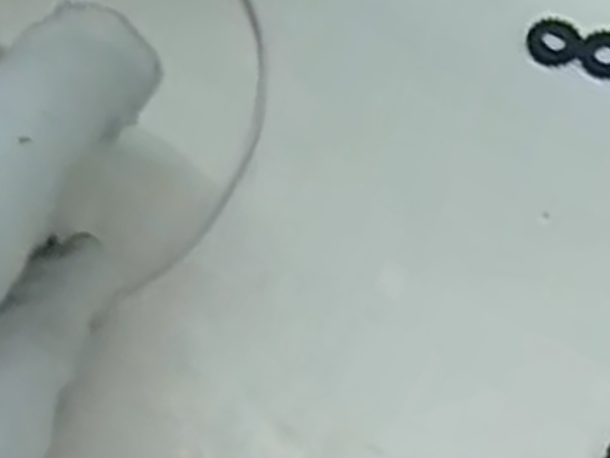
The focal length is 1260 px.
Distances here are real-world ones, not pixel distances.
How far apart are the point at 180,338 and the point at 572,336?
0.228 feet

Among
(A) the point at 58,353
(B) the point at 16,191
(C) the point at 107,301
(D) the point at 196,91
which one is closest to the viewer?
(B) the point at 16,191

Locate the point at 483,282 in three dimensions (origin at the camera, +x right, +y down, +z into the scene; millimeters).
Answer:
(33, 10, 231)

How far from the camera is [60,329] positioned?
0.649 feet

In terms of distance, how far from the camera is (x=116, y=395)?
21.9 centimetres

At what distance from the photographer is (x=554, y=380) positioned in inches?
8.77

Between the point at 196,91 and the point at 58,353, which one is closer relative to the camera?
the point at 58,353

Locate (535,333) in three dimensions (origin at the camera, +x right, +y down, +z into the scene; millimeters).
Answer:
(41, 19, 227)

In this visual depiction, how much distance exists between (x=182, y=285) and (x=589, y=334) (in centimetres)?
7.3

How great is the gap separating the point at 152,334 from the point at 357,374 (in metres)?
0.04

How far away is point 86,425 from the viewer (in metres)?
0.22

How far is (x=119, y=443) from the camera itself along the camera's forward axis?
0.22m

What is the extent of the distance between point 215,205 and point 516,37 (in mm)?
70

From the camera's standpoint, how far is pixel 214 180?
9.36 inches

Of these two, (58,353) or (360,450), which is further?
(360,450)

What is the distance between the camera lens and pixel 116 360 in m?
0.22

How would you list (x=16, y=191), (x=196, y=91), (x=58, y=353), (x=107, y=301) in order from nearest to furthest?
(x=16, y=191) → (x=58, y=353) → (x=107, y=301) → (x=196, y=91)

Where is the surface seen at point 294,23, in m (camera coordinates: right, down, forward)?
(-0.002, -0.042, 0.255)

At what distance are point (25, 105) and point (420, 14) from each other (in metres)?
0.10

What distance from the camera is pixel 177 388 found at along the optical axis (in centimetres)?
22.1

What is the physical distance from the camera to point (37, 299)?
0.20 metres

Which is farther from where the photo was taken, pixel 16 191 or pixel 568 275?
pixel 568 275
